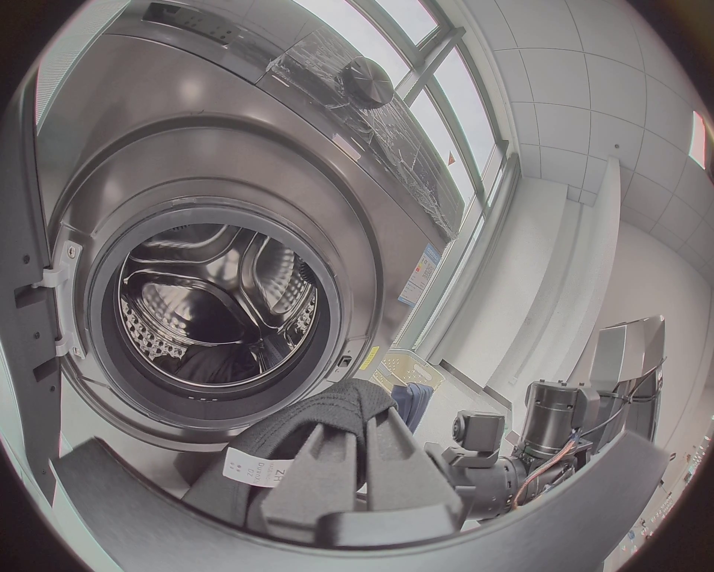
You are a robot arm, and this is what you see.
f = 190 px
Estimate depth: pixel (457,366).
202.0 centimeters
Tell me how far into the scene pixel (275,120) sits, measured from the camera.
12.5 centimeters
Pixel (495,242) or pixel (223,242), farther from camera?
pixel (495,242)
What's the spatial distance between pixel (347,186) and pixel (457,366)?
243.5 centimeters
